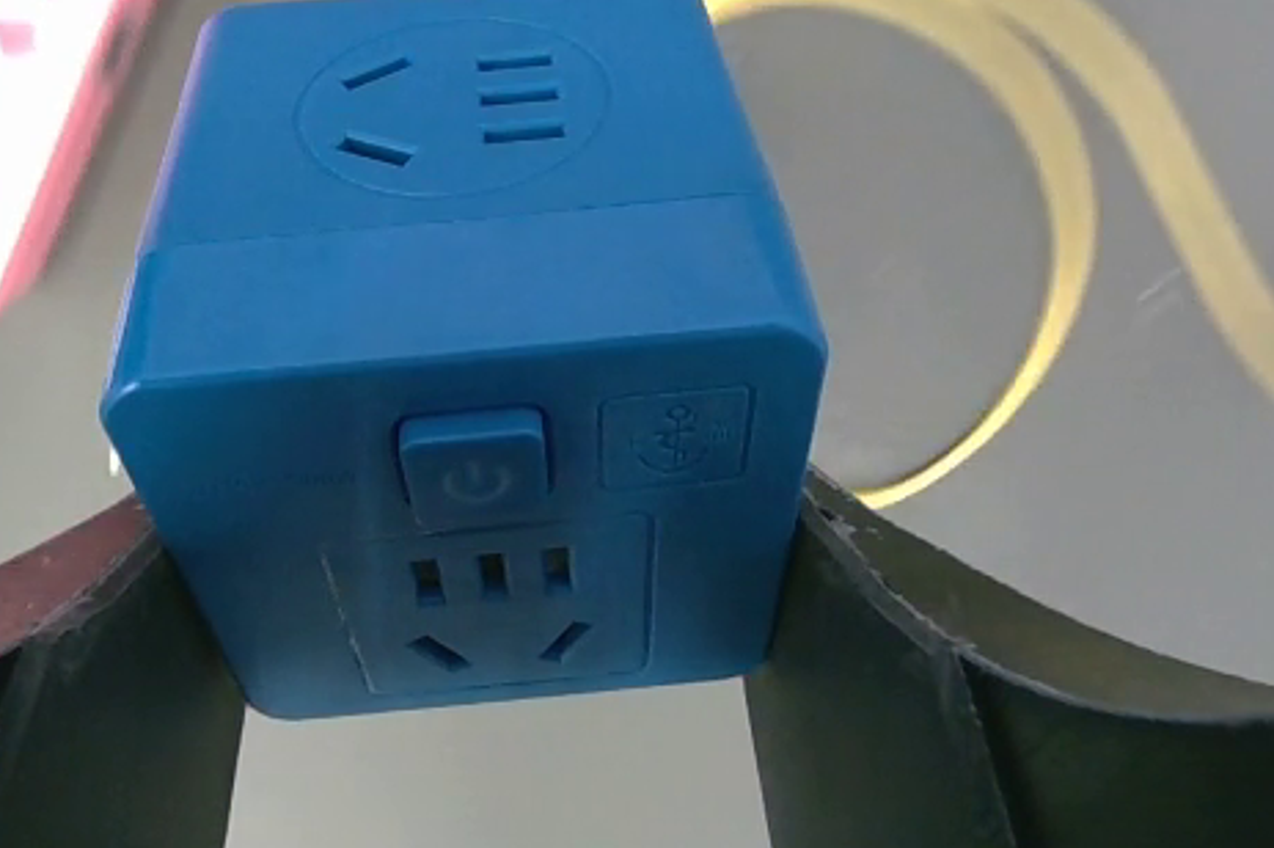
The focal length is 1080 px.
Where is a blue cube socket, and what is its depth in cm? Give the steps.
Location: (460, 406)
Endpoints: (110, 377), (812, 312)
Apparent size = sqrt((812 - 110)^2 + (377 - 312)^2) = 705 px
Actual size ≈ 5.5 cm
Distance = focal length * actual size / apparent size = 1080 * 5.5 / 705 = 8.4 cm
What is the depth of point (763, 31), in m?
0.230
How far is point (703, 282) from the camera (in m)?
0.087
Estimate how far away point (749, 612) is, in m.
0.111
